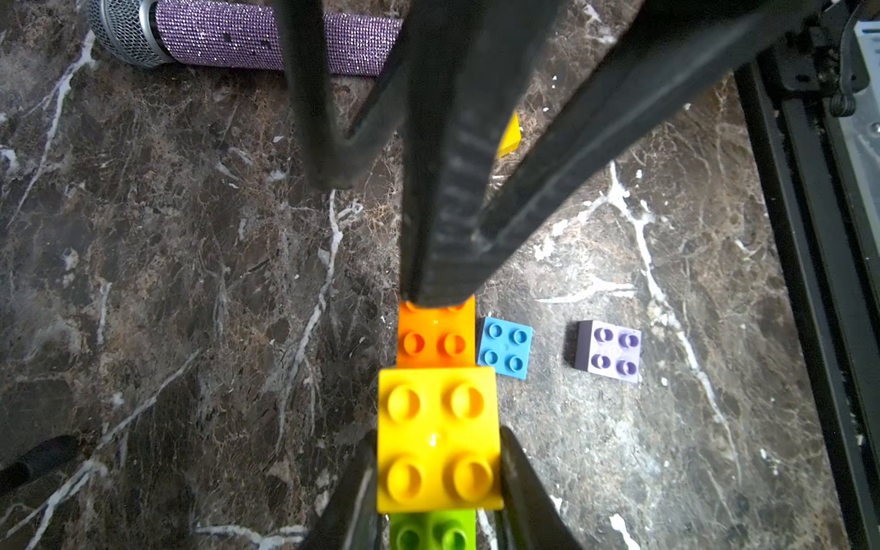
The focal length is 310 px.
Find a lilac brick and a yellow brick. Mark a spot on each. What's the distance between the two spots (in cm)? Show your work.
Lilac brick: at (609, 344), depth ≈ 19.9 cm
Yellow brick: at (438, 405), depth ≈ 8.1 cm
Difference across the image ≈ 11.4 cm
Depth difference = 19.9 − 8.1 = 11.8 cm
Total distance = √(difference across the image² + depth difference²) = √(11.4² + 11.8²) = 16.4 cm
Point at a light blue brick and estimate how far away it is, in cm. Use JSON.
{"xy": [505, 338], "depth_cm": 20.1}
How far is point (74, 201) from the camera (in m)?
0.246
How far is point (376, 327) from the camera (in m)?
0.223
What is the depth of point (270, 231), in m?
0.239
